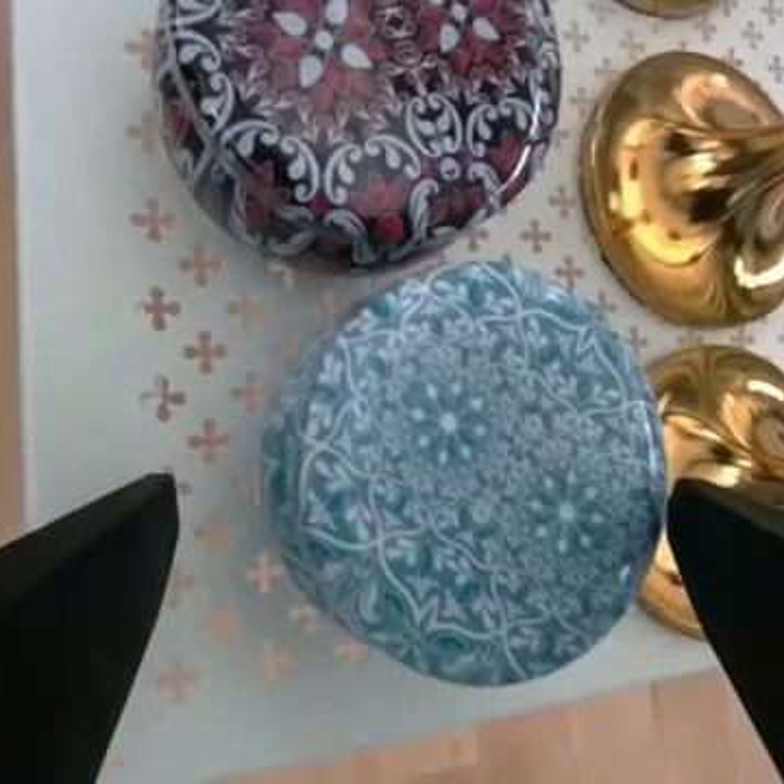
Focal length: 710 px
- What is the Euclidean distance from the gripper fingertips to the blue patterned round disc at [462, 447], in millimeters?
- roughly 17 millimeters
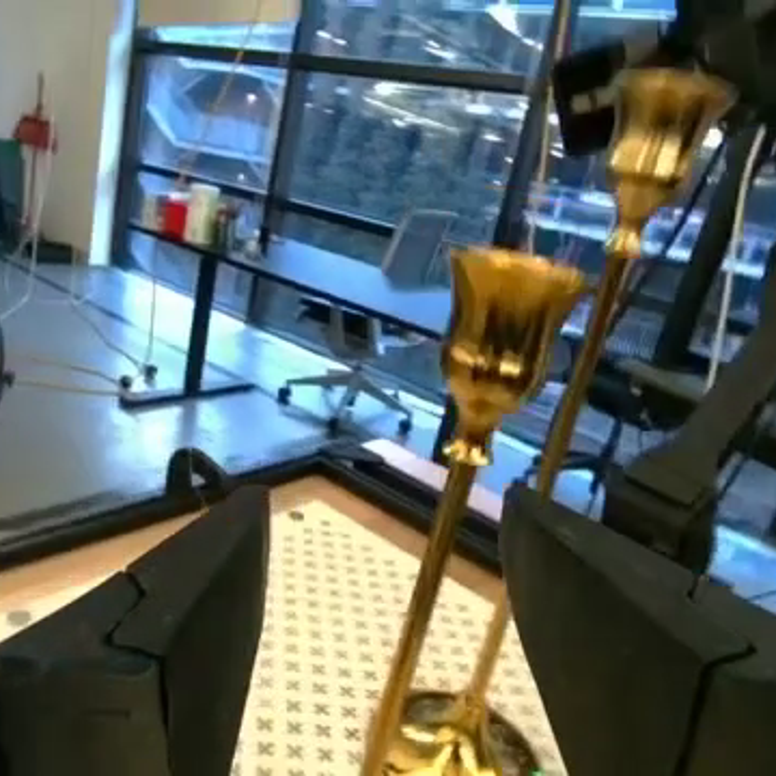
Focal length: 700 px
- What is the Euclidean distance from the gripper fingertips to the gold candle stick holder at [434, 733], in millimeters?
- roughly 185 millimeters
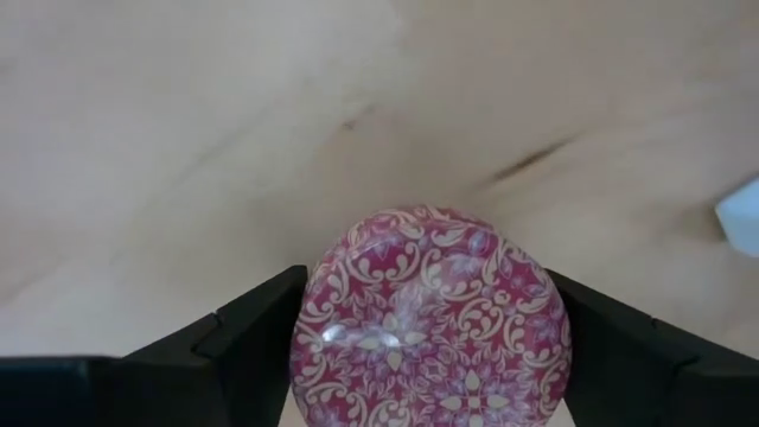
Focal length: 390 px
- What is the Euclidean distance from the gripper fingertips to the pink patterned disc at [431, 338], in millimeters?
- roughly 32 millimeters
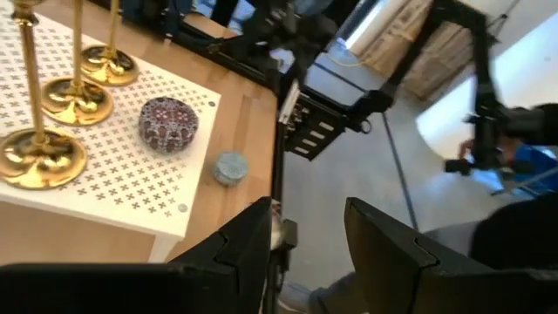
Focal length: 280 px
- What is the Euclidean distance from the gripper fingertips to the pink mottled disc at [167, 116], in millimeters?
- roughly 252 millimeters
